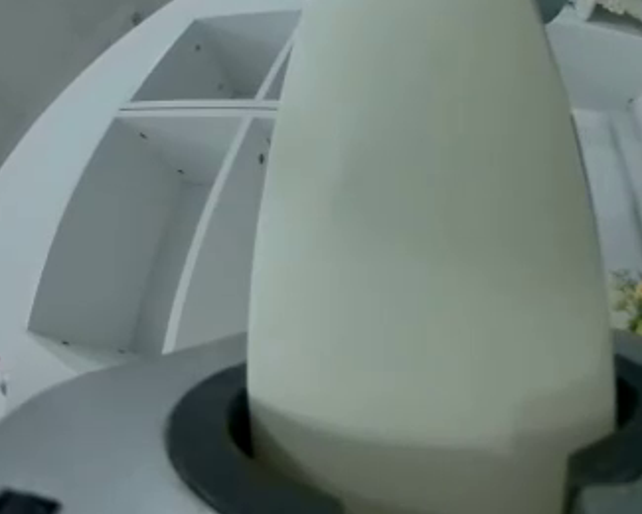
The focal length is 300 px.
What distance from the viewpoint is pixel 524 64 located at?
48mm

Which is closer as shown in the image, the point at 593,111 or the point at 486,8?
the point at 486,8

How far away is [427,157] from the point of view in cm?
5.4

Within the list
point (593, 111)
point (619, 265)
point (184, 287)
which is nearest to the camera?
point (184, 287)

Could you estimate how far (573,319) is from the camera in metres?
0.043

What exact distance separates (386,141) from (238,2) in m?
1.509

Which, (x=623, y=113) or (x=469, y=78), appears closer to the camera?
(x=469, y=78)

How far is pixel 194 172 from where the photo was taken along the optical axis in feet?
2.213

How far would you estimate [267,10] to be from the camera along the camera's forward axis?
20.16 inches

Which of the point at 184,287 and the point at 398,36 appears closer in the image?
the point at 398,36

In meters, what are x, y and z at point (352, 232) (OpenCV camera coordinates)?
(0.006, -0.005, 0.058)

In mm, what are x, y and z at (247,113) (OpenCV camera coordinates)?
(-118, -201, 422)

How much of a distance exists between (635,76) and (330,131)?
33.45 inches

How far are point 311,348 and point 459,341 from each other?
1.08 inches

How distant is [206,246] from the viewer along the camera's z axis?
38.4 centimetres

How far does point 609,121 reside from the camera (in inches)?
18.58

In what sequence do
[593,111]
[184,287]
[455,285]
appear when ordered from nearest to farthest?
1. [455,285]
2. [184,287]
3. [593,111]

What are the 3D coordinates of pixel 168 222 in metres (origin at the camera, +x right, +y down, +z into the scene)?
(-0.350, -0.064, 0.706)

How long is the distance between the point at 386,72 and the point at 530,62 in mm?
36

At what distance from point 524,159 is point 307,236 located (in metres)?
0.047

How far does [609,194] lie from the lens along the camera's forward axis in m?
0.453

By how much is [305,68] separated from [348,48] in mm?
12

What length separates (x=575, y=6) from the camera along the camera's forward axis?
1.868ft
